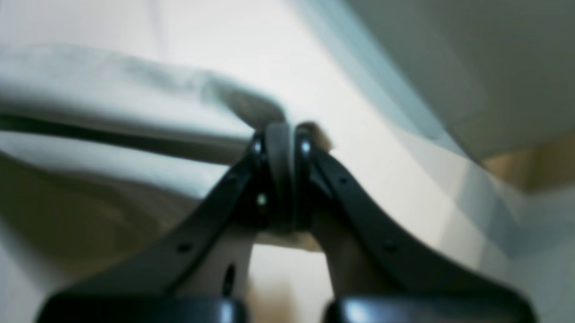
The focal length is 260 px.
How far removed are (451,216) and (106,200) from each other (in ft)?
1.717

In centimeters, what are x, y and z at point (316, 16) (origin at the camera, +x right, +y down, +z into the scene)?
(5.3, -26.4, 46.5)

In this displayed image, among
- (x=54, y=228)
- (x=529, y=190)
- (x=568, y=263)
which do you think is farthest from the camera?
(x=529, y=190)

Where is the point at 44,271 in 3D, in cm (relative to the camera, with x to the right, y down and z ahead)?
(-22.3, 10.2, 23.7)

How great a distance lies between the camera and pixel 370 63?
1.603 feet

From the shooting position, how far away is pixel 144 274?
50 mm

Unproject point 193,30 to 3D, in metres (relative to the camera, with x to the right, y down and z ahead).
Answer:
(-0.132, -0.184, 0.362)

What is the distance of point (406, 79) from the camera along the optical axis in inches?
20.16

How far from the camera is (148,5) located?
346mm

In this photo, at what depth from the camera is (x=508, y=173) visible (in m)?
0.566

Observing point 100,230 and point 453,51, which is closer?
point 100,230

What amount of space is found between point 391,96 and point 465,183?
0.745 ft

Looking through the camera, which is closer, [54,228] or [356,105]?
[54,228]

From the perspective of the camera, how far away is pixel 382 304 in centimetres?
3.8

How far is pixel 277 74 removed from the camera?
40.0 centimetres

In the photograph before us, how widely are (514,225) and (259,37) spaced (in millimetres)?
615

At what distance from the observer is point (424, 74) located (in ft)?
1.586

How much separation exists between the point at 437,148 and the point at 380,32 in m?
0.250

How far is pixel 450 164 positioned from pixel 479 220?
0.391ft

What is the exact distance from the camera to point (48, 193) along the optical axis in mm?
236

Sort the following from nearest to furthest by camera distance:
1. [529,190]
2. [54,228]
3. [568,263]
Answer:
[54,228], [568,263], [529,190]

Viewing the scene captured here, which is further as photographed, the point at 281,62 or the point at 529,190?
the point at 529,190

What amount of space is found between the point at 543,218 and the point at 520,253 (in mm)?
86
